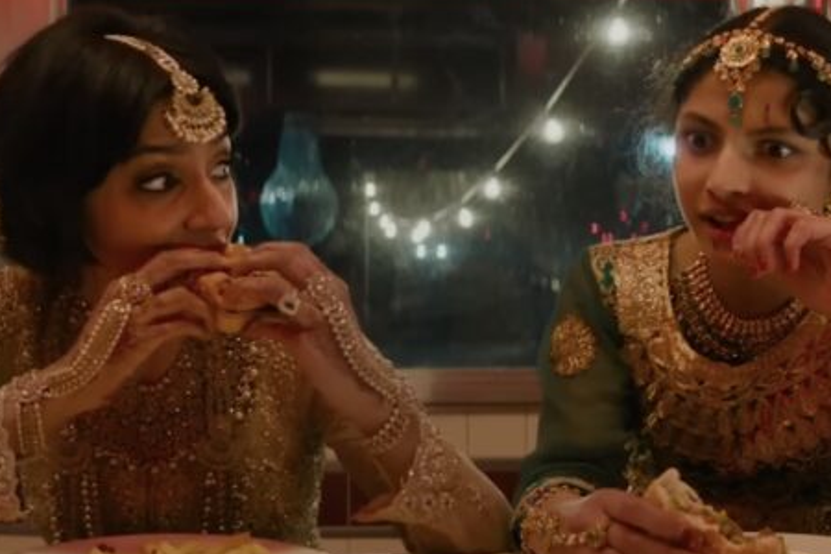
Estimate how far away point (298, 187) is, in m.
3.23
